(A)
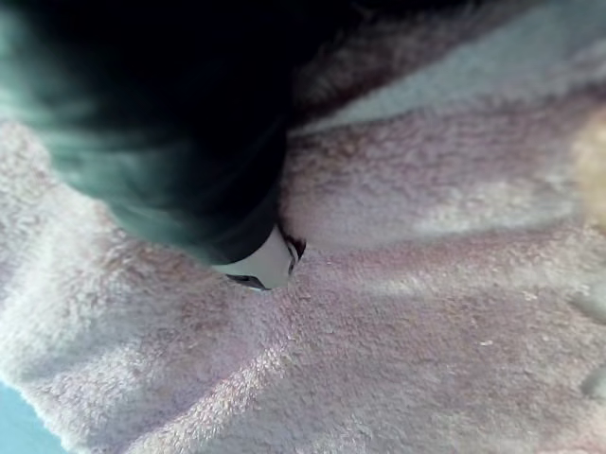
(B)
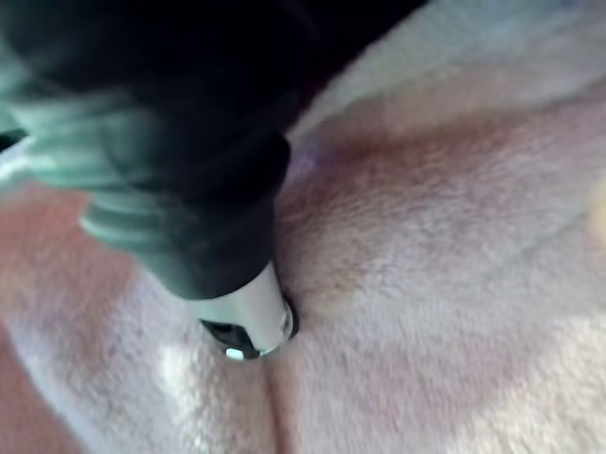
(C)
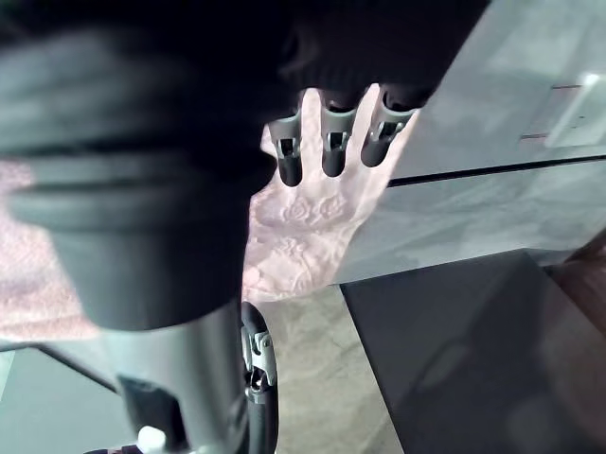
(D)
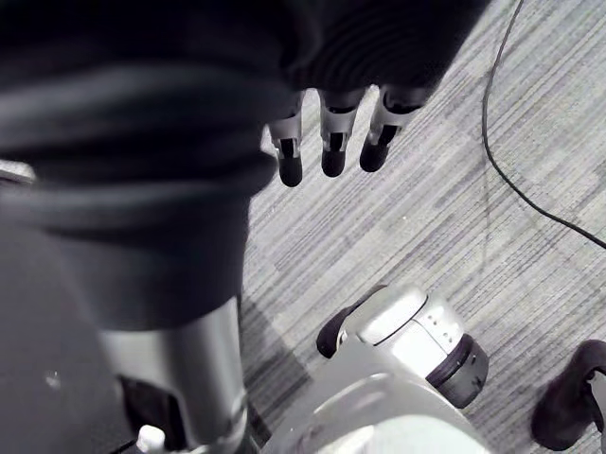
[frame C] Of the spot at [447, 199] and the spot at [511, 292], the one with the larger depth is the spot at [511, 292].
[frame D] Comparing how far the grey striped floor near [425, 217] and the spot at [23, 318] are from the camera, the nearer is the spot at [23, 318].
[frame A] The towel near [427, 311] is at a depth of 4.8 inches.
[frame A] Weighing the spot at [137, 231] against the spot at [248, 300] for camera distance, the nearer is the spot at [137, 231].
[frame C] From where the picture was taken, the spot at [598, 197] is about 17.9 inches away.
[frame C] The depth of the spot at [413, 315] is 18.7 inches.
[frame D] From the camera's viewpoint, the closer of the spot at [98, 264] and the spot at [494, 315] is the spot at [98, 264].
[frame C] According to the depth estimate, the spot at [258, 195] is 8.6 inches from the camera.
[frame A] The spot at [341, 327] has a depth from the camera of 4.8 inches.
